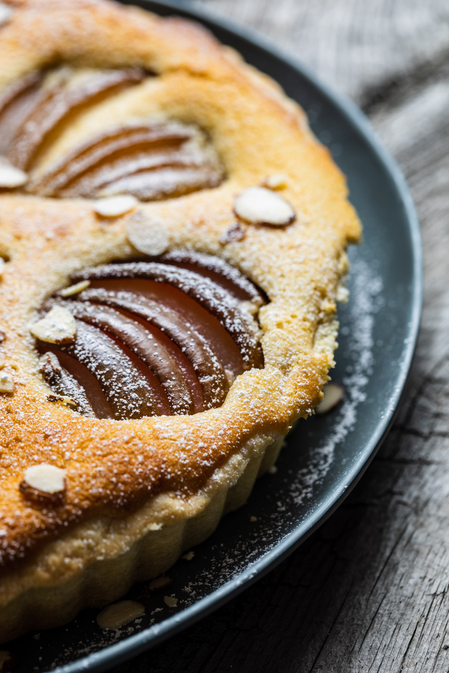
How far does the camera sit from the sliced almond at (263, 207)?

25 centimeters.

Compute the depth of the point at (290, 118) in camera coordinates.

27 centimeters.

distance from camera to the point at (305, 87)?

31 centimeters.

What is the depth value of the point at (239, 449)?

21 centimeters.

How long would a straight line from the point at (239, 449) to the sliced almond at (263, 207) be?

7 centimeters.

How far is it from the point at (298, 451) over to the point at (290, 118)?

10 centimeters.

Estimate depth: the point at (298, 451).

24 centimeters.

